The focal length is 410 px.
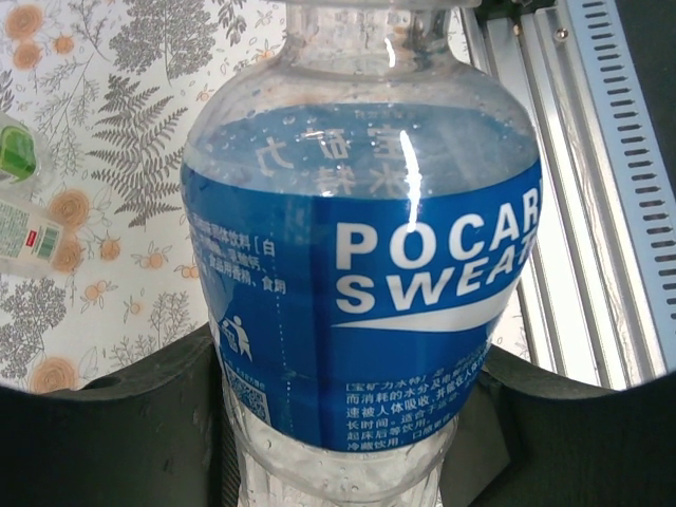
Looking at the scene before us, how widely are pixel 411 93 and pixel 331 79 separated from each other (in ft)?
0.044

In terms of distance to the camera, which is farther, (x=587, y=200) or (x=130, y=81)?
(x=130, y=81)

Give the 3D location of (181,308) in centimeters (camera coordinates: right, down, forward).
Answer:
(-12.5, 4.5, 33.9)

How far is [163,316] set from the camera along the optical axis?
1.111ft

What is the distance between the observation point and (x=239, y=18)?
1.290 ft

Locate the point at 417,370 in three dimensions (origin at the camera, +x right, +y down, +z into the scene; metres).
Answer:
(0.014, 0.020, 0.070)

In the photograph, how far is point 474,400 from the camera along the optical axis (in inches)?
3.25

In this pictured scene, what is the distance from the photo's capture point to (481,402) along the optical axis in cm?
8.0

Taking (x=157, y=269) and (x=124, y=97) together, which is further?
(x=124, y=97)

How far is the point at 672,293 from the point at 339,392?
0.348 meters

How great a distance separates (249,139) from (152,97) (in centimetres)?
37.6

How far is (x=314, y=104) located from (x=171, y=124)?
13.96 inches

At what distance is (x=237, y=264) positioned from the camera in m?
0.066

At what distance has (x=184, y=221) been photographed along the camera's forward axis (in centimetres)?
35.4

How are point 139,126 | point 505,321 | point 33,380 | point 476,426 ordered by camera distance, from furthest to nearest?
point 139,126
point 33,380
point 505,321
point 476,426

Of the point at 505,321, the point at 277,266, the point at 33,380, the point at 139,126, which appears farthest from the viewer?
the point at 139,126

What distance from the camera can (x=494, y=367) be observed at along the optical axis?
85 mm

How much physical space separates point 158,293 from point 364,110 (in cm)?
32.2

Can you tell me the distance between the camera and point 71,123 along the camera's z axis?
0.385 m

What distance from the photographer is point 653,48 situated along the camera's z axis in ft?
1.150

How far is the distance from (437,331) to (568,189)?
323 millimetres

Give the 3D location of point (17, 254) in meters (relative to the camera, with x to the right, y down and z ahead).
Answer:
(-0.241, 0.000, 0.311)

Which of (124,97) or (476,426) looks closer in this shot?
(476,426)
